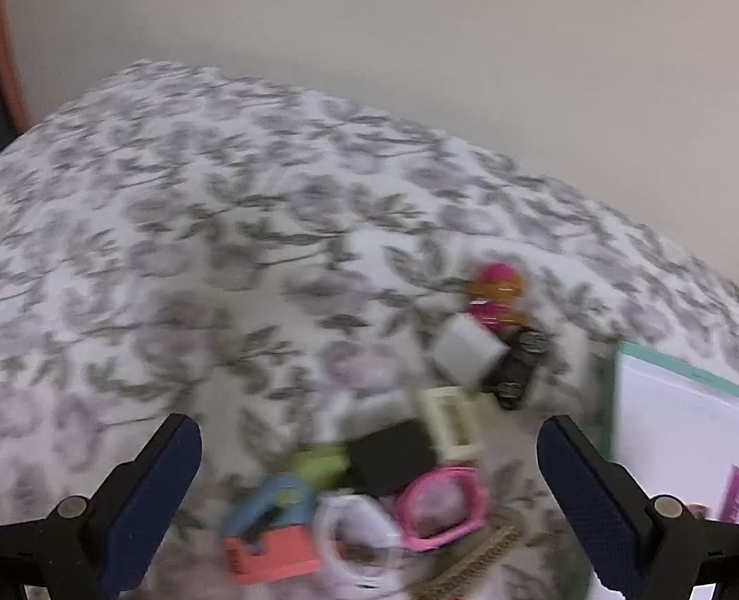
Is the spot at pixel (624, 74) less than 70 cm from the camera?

Yes

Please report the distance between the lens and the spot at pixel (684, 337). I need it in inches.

About 14 in

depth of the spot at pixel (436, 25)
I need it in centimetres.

About 42 cm

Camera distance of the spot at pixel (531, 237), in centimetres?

About 41 cm

